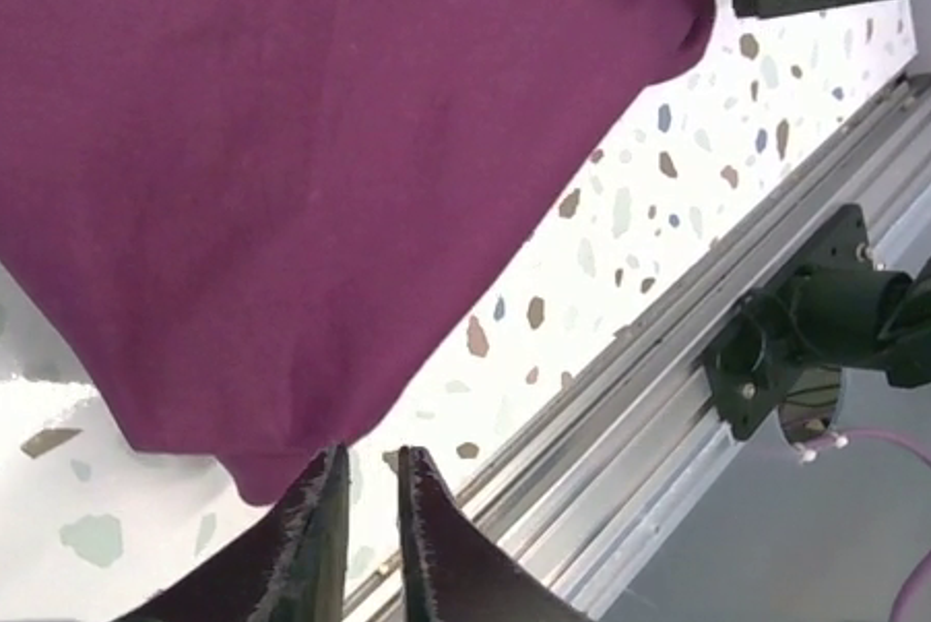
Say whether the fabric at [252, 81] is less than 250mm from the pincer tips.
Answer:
yes
